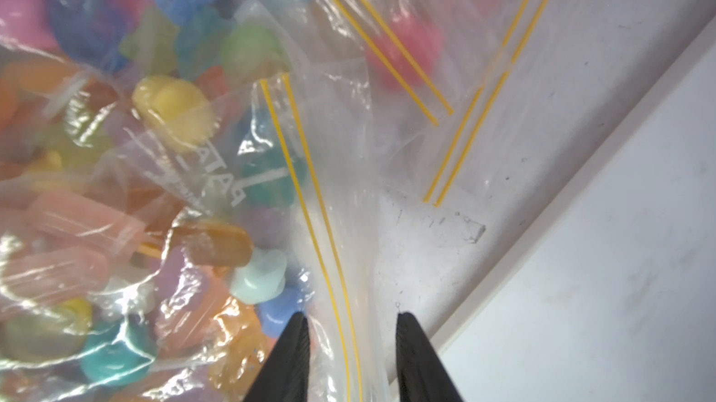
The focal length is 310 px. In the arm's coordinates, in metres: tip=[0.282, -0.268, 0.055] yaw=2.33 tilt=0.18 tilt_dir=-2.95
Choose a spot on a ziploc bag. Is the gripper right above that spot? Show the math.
Ziploc bag: at (122, 280)
Spot straight below the gripper: (349, 258)
Error right in the picture ≈ -0.071 m
Error up in the picture ≈ 0.015 m (measured parallel to the ground, though from here the point appears below the landing spot)
Picture right, in the arm's axes = (cos(yaw), sin(yaw)) = (cos(2.33), sin(2.33)) = (-0.688, 0.725)
Picture up, in the arm's axes = (-sin(yaw), cos(yaw)) = (-0.725, -0.688)
Move = error right × picture right + error up × picture up = -0.071 × (-0.688, 0.725) + 0.015 × (-0.725, -0.688) = (0.038, -0.062) m
New position = tip + move = (0.282, -0.268) + (0.038, -0.062) = (0.320, -0.330) m
Length of the move = √(0.038² + (-0.062)²) = 0.073 m
Lined up (within 0.02 m)? 0.073 ≥ 0.02, so no
